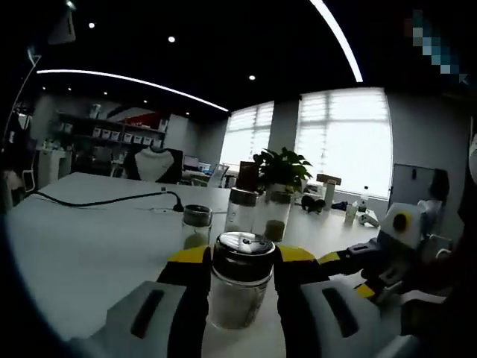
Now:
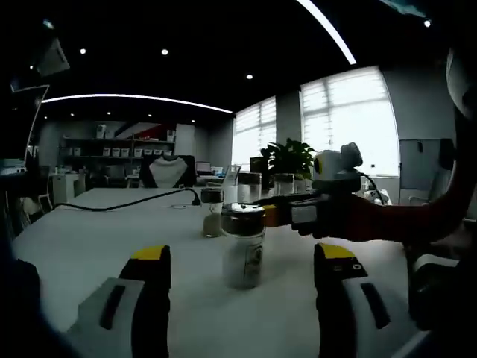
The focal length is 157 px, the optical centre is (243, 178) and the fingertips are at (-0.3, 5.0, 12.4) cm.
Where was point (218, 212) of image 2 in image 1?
[204, 235]
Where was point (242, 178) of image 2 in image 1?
[236, 198]
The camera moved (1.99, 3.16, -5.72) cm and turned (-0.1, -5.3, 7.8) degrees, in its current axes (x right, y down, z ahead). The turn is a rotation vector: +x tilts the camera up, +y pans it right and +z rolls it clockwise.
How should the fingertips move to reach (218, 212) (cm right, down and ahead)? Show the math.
Same point in image 1: (204, 235)
Lens distortion: too large to triangulate
Depth ≈ 28.4 cm
Right of the camera ≈ -4.6 cm
Down from the camera ≈ 6.5 cm
Offset = (right, down, depth) - fingertips = (-4.6, 6.5, 28.4) - (-0.3, 5.0, 12.4) = (-4.3, 1.5, 16.0) cm
Would the fingertips close on that exact spot? no
